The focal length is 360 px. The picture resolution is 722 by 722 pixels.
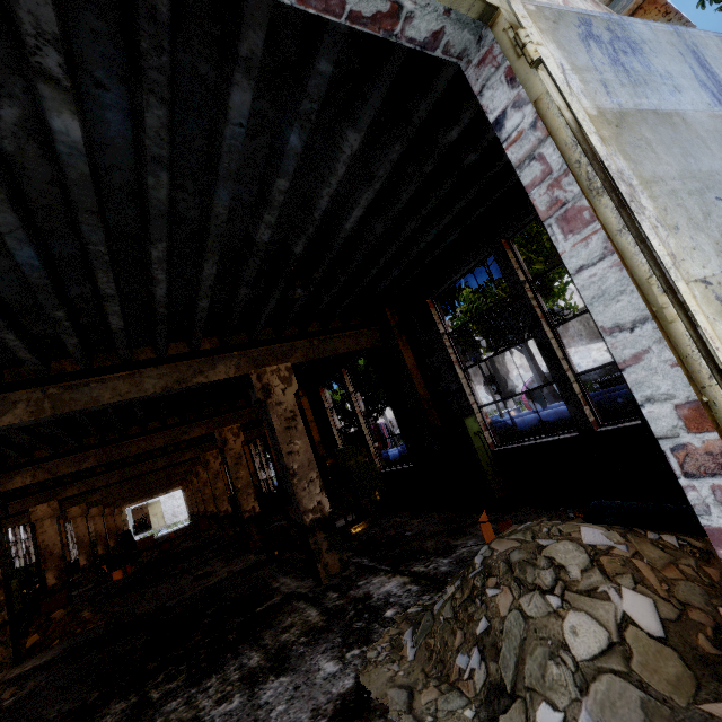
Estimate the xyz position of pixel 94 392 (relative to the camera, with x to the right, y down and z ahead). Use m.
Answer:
(-4.16, 0.48, 5.63)

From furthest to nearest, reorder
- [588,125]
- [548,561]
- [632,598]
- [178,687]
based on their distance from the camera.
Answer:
[178,687]
[548,561]
[632,598]
[588,125]

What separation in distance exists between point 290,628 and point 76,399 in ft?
15.1

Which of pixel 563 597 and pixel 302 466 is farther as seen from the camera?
pixel 302 466

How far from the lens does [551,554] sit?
303cm

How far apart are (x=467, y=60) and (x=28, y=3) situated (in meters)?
2.25

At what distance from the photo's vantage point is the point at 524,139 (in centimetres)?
194

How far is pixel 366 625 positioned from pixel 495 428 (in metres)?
6.16

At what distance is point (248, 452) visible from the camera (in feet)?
76.7

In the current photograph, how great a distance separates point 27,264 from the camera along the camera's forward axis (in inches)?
128

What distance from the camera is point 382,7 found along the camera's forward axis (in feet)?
5.66

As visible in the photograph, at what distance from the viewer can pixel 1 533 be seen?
9.06m

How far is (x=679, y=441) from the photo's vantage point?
5.34ft

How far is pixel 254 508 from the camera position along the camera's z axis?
11477 mm

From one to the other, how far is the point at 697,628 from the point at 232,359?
6.62 metres

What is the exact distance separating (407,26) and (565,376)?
4812 mm

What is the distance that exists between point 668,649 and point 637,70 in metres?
3.54

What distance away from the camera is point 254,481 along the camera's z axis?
75.3 ft

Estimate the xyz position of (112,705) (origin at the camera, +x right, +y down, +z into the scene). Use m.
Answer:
(-3.19, 4.42, 4.62)

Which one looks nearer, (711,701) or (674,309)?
(674,309)

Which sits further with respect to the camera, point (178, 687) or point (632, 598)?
point (178, 687)

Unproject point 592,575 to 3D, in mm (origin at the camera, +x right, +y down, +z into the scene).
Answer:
(1794, 1663, 2793)

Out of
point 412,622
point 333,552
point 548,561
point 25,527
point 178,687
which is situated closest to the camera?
point 548,561
